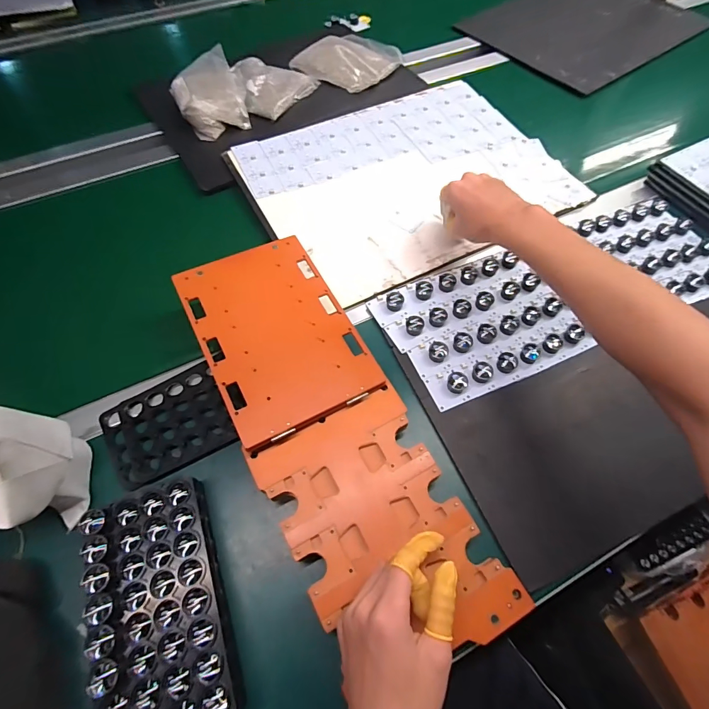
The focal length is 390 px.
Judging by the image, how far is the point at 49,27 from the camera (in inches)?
34.62

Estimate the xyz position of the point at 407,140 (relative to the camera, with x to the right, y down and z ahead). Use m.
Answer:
(0.089, -0.364, 0.662)

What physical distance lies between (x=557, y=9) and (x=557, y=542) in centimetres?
114.6

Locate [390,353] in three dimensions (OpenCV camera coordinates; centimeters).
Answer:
(4.5, -0.1, 47.9)

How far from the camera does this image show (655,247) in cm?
55.5

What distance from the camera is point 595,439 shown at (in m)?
0.442

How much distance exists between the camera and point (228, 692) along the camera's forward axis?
30.1cm

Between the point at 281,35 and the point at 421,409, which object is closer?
the point at 421,409

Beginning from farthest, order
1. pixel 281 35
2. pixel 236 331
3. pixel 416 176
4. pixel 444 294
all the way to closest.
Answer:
pixel 281 35
pixel 416 176
pixel 444 294
pixel 236 331

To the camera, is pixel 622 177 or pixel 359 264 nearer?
pixel 359 264

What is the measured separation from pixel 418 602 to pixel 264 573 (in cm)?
15.4

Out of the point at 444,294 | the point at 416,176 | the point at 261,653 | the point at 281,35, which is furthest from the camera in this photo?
the point at 281,35

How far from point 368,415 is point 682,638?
2.746 ft

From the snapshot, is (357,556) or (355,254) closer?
(357,556)

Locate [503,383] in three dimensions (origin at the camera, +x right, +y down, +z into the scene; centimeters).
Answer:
(17.4, 3.4, 45.5)

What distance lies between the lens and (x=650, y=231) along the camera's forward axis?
550 millimetres

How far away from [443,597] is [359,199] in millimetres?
526

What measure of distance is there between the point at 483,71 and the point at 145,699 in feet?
3.641

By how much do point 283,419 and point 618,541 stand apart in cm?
35.3

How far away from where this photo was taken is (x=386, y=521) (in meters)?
0.362

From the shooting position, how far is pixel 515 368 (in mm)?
463

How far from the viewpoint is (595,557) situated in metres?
0.374

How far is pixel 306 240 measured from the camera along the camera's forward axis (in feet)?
1.845
